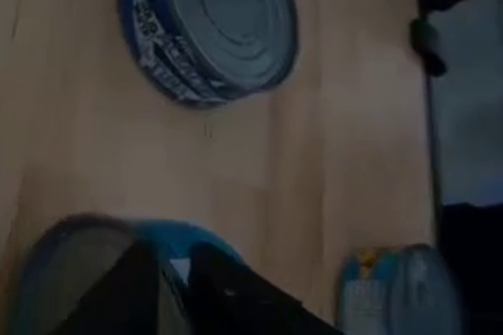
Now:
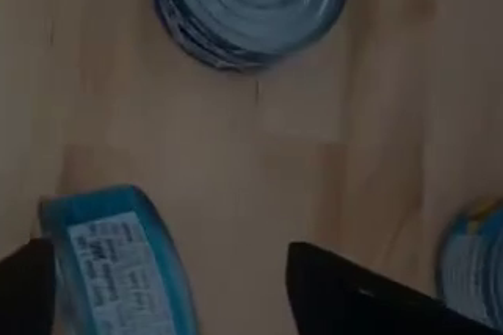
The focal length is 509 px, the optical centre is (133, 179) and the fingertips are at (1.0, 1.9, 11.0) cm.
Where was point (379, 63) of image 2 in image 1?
[291, 122]
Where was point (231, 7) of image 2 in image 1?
[213, 36]
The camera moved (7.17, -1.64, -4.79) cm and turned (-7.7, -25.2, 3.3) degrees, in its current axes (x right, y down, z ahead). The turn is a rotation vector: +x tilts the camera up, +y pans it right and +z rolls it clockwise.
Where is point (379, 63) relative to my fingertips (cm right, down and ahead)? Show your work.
In image 1: (291, 122)
Lens distortion: small
Without the rotation = (291, 122) rotated by (7.7, 25.2, -3.3) degrees = (602, 2)
Parallax in x = 602 - 379 = 223 px
Pixels from centre = 602 - 133 = 469 px
Depth = (focal length * move right - pixels from centre * move ahead) / parallax = (509 * 7.17 - 469 * (-4.79)) / 223 = (3649.53 - (-2246.51)) / 223 = 5896.04 / 223 = 26.4 cm
Right of the camera = (x - centre x) * depth / focal length = (379 - 133) * 26.4 / 509 = 12.8 cm
Down from the camera = (y - centre y) * depth / focal length = (63 - 179) * 26.4 / 509 = -6.0 cm
Offset = (right, down, depth) - fingertips = (12.8, -6.0, 26.4) - (1.0, 1.9, 11.0) = (11.8, -7.9, 15.4) cm
Between the fingers? no
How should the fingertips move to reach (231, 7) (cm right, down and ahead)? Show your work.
In image 1: (213, 36)
Lens distortion: small
Without the rotation = (213, 36) rotated by (7.7, 25.2, -3.3) degrees = (477, -92)
Parallax in x = 477 - 231 = 246 px
Pixels from centre = 477 - 133 = 344 px
Depth = (focal length * move right - pixels from centre * move ahead) / parallax = (509 * 7.17 - 344 * (-4.79)) / 246 = (3649.53 - (-1647.76)) / 246 = 5297.29 / 246 = 21.5 cm
Right of the camera = (x - centre x) * depth / focal length = (231 - 133) * 21.5 / 509 = 4.1 cm
Down from the camera = (y - centre y) * depth / focal length = (7 - 179) * 21.5 / 509 = -7.3 cm
Offset = (right, down, depth) - fingertips = (4.1, -7.3, 21.5) - (1.0, 1.9, 11.0) = (3.1, -9.2, 10.5) cm
Between the fingers? no
